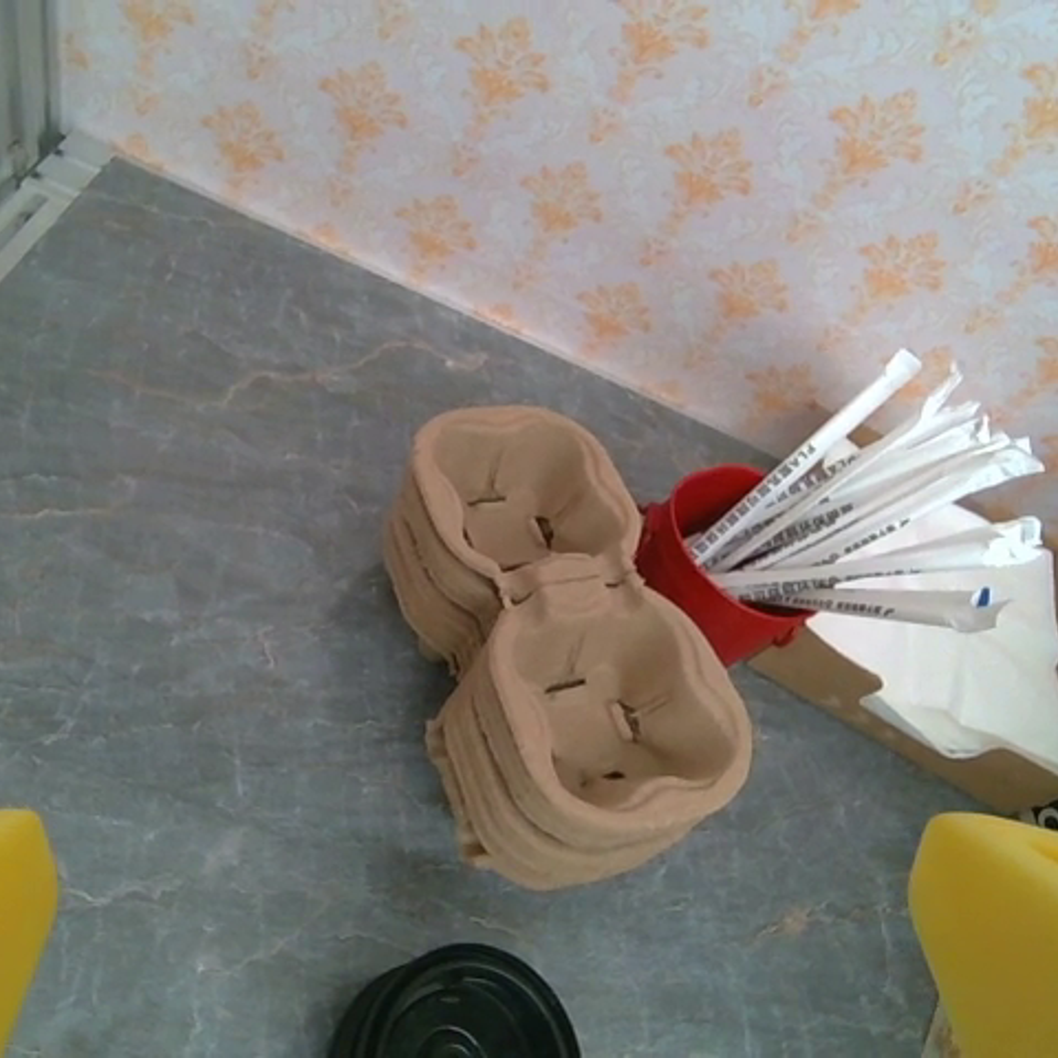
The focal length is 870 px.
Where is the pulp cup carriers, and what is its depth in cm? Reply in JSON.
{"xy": [547, 662], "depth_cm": 39.1}
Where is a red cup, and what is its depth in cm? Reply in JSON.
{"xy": [702, 578], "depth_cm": 42.1}
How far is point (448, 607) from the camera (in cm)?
40.4
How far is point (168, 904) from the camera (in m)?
0.369
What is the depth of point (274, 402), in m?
0.528
